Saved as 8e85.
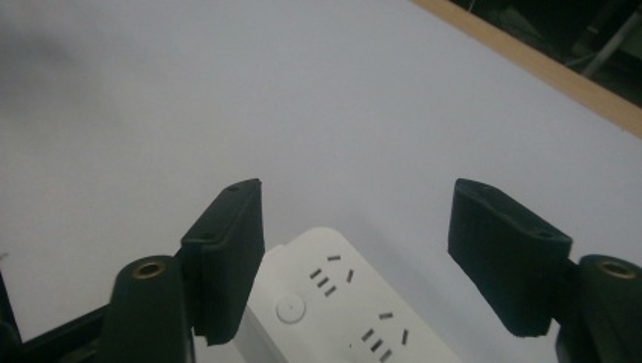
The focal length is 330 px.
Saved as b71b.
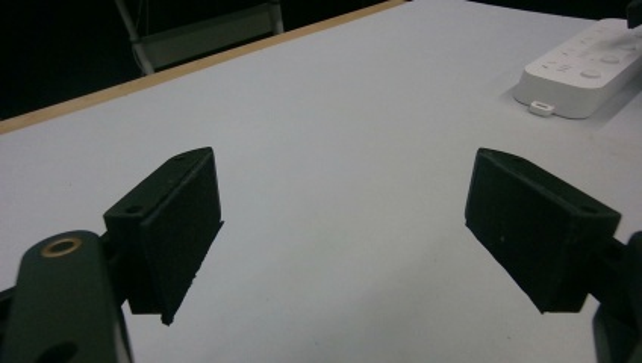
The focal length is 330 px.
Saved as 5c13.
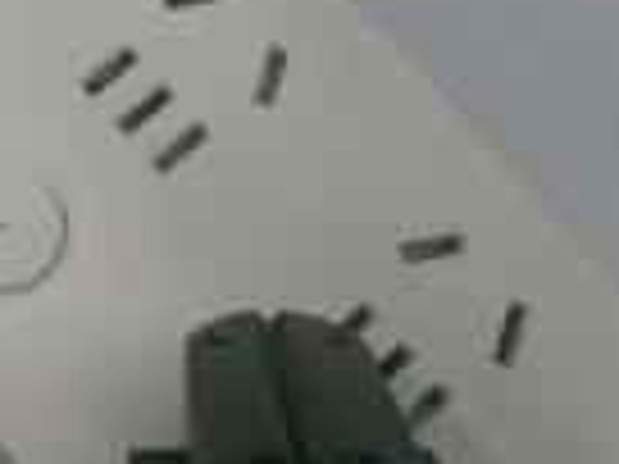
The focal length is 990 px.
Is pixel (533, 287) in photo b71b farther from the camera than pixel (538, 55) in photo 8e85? no
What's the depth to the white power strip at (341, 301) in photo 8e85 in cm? 17.7 cm
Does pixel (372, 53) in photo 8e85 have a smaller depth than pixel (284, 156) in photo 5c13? no
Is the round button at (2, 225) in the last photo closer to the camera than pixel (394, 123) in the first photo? yes
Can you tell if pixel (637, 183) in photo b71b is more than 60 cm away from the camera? no
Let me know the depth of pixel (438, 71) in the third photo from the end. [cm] 37.6 cm
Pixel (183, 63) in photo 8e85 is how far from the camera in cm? 33.7 cm
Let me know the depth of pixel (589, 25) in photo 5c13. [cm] 16.8 cm
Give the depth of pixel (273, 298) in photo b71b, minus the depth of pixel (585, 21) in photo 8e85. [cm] -134.7 cm
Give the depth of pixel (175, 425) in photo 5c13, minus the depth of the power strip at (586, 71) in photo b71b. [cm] -19.4 cm
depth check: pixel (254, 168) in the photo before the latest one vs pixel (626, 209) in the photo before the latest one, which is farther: pixel (254, 168) in the photo before the latest one
